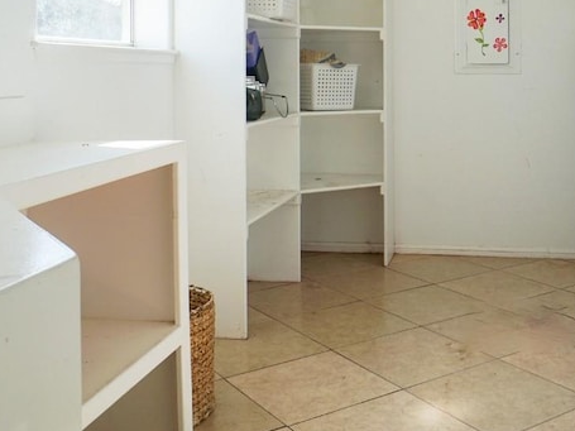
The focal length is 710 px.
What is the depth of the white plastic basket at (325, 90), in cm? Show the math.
Edge pixels: (300, 87), (356, 87)
Physical size ≈ 29.6 cm
Apparent size = 356 - 300 = 56 px
Depth = focal length × physical size / apparent size = 710 × 29.6 / 56 = 375.3 cm
